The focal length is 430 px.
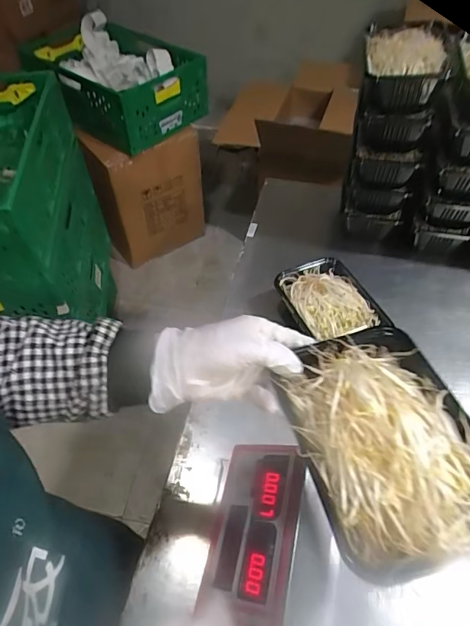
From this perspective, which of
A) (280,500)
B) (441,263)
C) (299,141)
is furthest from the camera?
(299,141)

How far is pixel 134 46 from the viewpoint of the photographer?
5.483ft

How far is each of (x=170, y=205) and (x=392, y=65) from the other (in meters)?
1.25

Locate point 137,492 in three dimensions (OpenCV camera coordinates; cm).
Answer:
(-31.2, 57.4, 136.3)

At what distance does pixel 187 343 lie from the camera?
0.34 metres

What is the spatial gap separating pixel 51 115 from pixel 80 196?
10.47 inches

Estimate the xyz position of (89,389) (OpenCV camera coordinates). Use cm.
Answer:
(-11.5, 6.0, 33.5)

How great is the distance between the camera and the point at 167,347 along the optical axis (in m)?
0.34

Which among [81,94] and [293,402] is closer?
[293,402]

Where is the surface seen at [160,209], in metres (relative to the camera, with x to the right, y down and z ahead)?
(-0.312, -0.434, 1.783)

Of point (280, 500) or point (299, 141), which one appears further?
point (299, 141)

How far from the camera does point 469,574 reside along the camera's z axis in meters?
0.40

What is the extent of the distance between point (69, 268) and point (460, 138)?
0.97 m

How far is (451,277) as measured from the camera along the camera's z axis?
789 mm

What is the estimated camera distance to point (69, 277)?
3.808ft

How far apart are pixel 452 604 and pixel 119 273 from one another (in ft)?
5.96

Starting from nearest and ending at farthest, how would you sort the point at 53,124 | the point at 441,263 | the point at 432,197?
the point at 432,197, the point at 441,263, the point at 53,124

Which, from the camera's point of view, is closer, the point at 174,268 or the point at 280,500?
the point at 280,500

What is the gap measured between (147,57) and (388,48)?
1.25 metres

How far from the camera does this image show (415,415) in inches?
11.95

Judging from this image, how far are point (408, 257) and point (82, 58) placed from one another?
1582mm

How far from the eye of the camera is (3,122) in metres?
1.28

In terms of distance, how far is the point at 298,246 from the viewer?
2.662 ft
